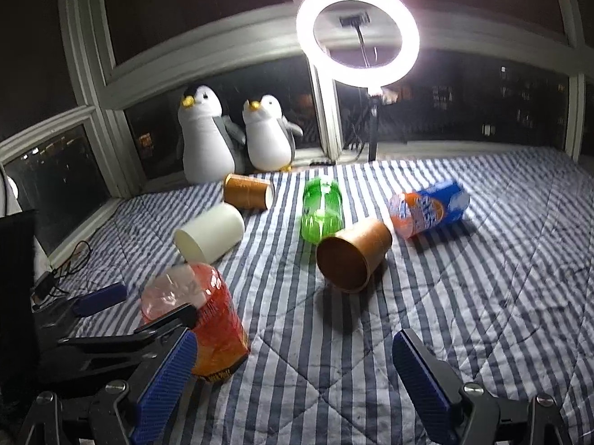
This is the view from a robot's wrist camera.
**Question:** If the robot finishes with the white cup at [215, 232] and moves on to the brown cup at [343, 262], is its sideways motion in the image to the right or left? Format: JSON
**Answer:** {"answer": "right"}

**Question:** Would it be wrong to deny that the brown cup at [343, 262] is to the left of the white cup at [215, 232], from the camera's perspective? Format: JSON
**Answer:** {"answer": "no"}

